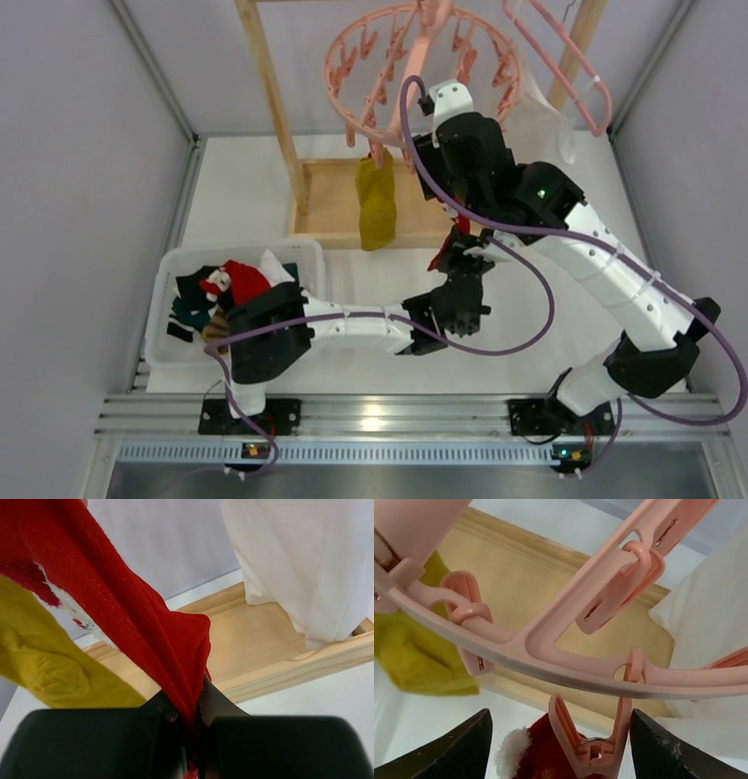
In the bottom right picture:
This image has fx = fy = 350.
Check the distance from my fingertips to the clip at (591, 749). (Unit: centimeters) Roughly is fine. Roughly 2 centimeters.
